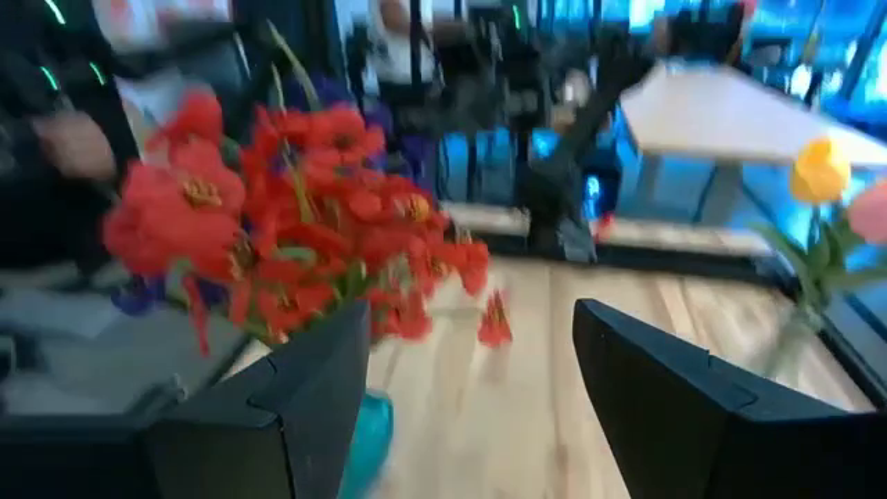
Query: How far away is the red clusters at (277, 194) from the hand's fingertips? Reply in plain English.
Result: The red clusters at (277, 194) sits 12.5cm from the gripper's fingertips.
